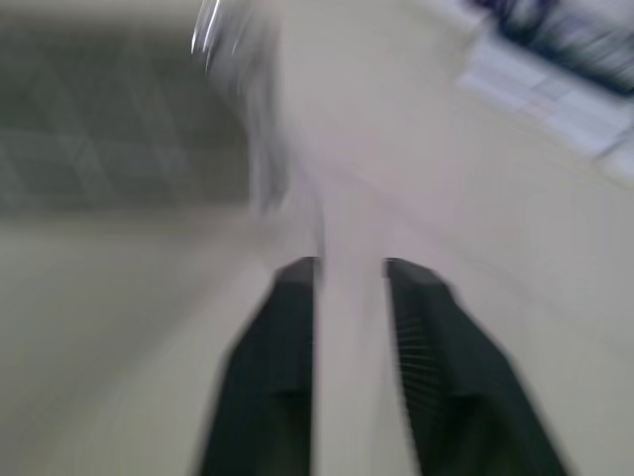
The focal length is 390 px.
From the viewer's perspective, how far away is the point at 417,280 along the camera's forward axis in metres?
0.081

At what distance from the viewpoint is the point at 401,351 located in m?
0.084

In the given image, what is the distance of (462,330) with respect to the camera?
0.068 m

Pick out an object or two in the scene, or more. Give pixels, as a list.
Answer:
- pale cord (260, 160)

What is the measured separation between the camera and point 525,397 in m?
0.065

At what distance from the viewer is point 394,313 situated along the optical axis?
91 millimetres

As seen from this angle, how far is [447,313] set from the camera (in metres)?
0.071

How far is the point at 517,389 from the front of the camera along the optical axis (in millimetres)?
65
